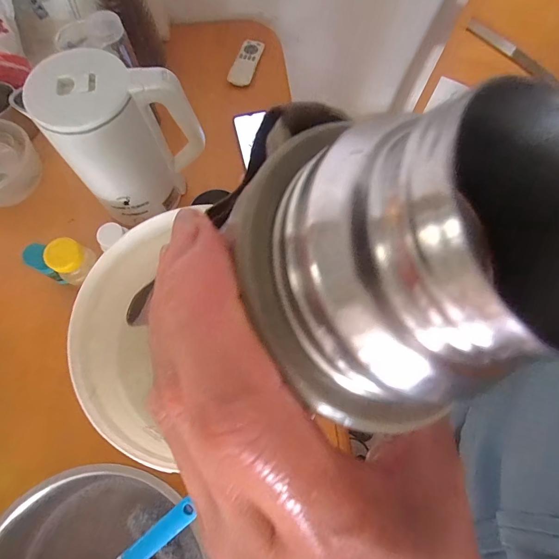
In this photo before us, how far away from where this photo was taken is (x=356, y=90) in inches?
49.15

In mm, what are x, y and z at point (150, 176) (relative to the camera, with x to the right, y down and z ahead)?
(-204, -163, 578)

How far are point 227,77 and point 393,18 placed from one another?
1.722 feet

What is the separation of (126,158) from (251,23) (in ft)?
1.707

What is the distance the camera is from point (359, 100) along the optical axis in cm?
128.8

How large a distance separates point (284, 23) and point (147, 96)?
2.474 ft

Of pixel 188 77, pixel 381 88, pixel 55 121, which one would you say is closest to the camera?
pixel 55 121

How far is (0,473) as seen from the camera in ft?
1.761

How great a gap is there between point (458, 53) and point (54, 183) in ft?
3.181

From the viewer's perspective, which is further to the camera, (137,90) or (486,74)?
(486,74)

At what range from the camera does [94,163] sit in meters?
0.499

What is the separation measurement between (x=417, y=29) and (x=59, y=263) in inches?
42.26

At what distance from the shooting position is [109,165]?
51.1 cm

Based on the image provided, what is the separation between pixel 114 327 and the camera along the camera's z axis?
37.5 cm

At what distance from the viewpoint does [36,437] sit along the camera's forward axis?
0.575m

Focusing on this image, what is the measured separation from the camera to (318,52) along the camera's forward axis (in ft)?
3.631

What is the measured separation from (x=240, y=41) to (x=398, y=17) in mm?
461

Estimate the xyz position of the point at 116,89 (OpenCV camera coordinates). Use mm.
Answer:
(-206, -240, 463)

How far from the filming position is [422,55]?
102.8cm

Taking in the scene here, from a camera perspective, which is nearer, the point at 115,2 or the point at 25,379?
the point at 25,379

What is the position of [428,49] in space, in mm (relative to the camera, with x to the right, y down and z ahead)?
(411, -633, 1009)

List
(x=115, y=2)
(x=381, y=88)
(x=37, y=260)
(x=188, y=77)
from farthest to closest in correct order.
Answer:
1. (x=381, y=88)
2. (x=188, y=77)
3. (x=115, y=2)
4. (x=37, y=260)

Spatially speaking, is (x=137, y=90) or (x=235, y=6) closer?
(x=137, y=90)
